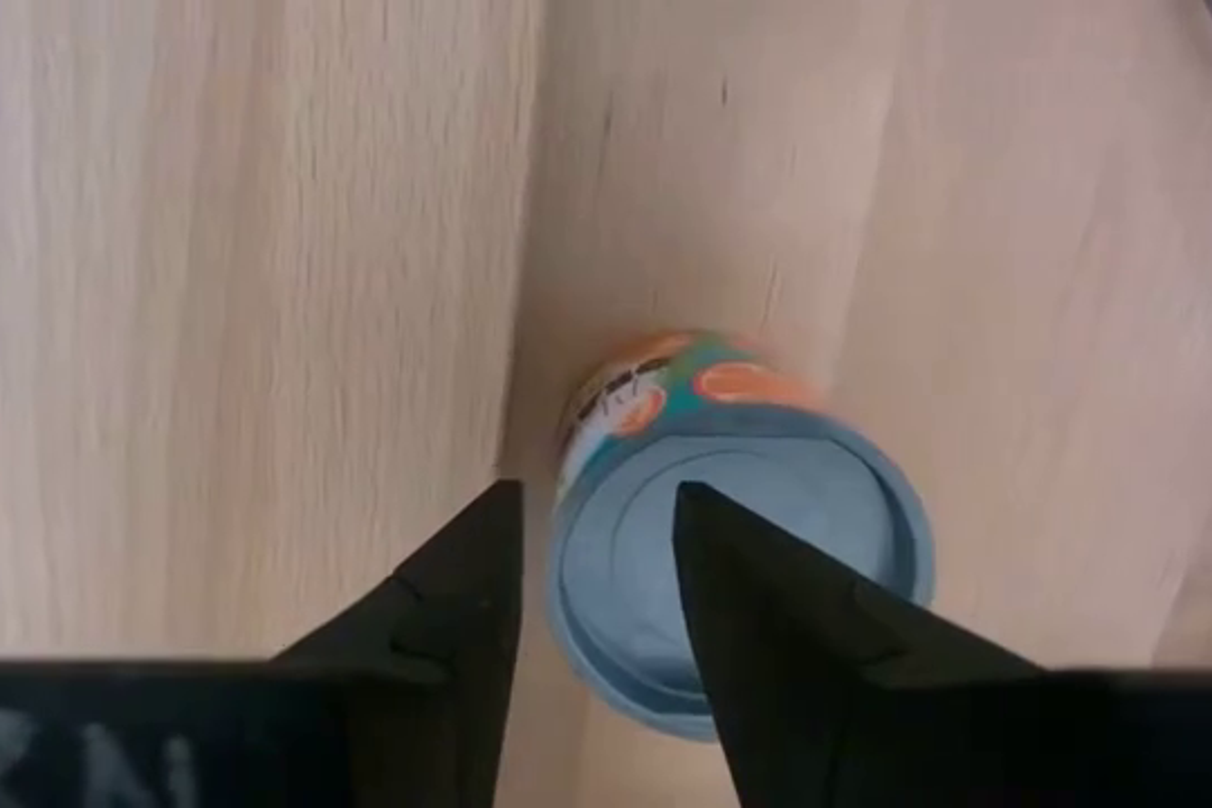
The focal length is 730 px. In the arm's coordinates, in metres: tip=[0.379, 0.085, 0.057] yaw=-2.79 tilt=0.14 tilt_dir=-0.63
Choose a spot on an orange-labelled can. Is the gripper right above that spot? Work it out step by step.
Orange-labelled can: pixel (631, 553)
Going straight down, the gripper lands at: (604, 497)
Gap right in the picture ~ 0.005 m
Gap up in the picture ~ -0.010 m
Picture right, in the arm's axes = (cos(yaw), sin(yaw)) = (cos(-2.79), sin(-2.79)) = (-0.939, -0.344)
Picture up, in the arm's axes = (-sin(yaw), cos(yaw)) = (0.344, -0.939)
Move = gap right * picture right + gap up * picture up = 0.005 * (-0.939, -0.344) + (-0.010) * (0.344, -0.939) = (-0.008, 0.008) m
New position = tip + move = (0.379, 0.085) + (-0.008, 0.008) = (0.371, 0.093) m
Length of the move = sqrt((-0.008)**2 + 0.008**2) = 0.011 m
Lined up (within 0.02 m)? 0.011 < 0.02, so yes
